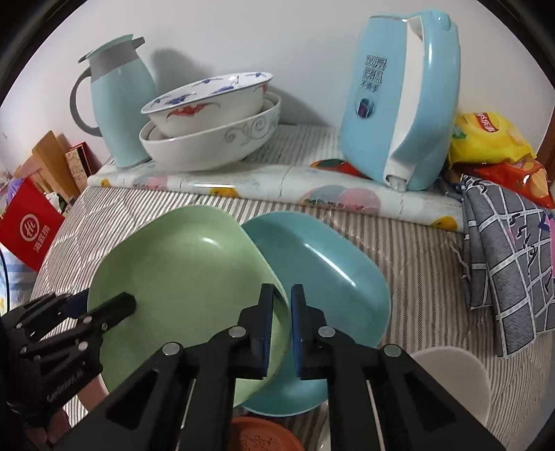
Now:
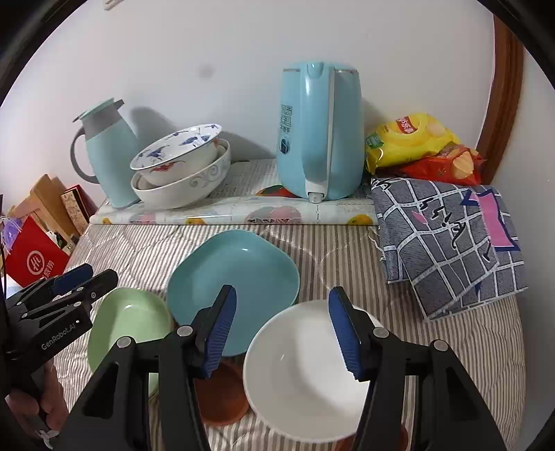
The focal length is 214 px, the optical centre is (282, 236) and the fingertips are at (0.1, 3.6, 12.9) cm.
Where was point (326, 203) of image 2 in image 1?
[411, 194]
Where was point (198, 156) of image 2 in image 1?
[241, 101]
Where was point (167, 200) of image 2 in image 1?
[187, 157]
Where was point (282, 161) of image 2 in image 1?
[356, 129]
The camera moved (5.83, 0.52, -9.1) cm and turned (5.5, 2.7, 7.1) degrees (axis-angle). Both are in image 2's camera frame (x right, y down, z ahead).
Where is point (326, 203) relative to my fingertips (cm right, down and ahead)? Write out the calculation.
In image 1: (411, 194)
Lens distortion: too large to triangulate
Estimated depth ≈ 29.0 cm
Right of the camera = (x − centre x) × depth ÷ focal length = (326 − 282) × 29.0 ÷ 214 = 6.0 cm
Down from the camera = (y − centre y) × depth ÷ focal length = (203 − 236) × 29.0 ÷ 214 = -4.5 cm
From the fingertips = (right, down, depth) − fingertips = (6.0, -4.5, 29.0) − (0.1, 3.6, 12.9) = (5.9, -8.1, 16.1) cm
Between the fingers? no
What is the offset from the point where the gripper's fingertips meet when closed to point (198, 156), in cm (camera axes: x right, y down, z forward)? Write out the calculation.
In image 1: (241, 101)
Lens distortion: too large to triangulate
Estimated depth ≈ 29.2 cm
Right of the camera ≈ -12.7 cm
Down from the camera ≈ -12.2 cm
From the fingertips = (right, down, depth) − fingertips = (-12.7, -12.2, 29.2) − (0.1, 3.6, 12.9) = (-12.8, -15.8, 16.3) cm
Between the fingers? no
